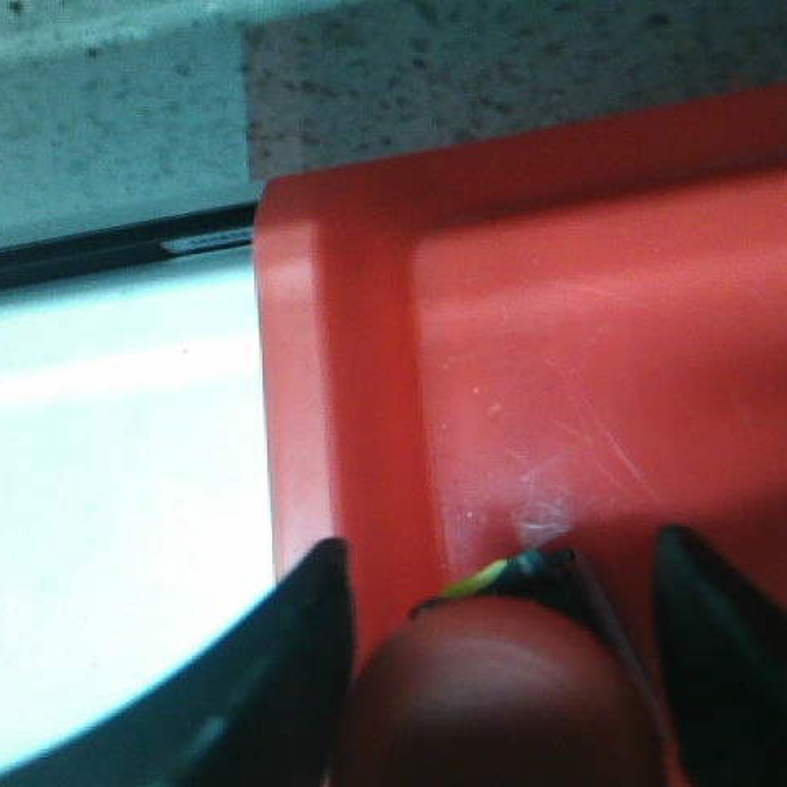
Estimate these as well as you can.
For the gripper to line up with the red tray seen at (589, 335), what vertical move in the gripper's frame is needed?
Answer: 1.7 cm up.
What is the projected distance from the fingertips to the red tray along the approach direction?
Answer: 6.9 cm.
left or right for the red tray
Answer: Right.
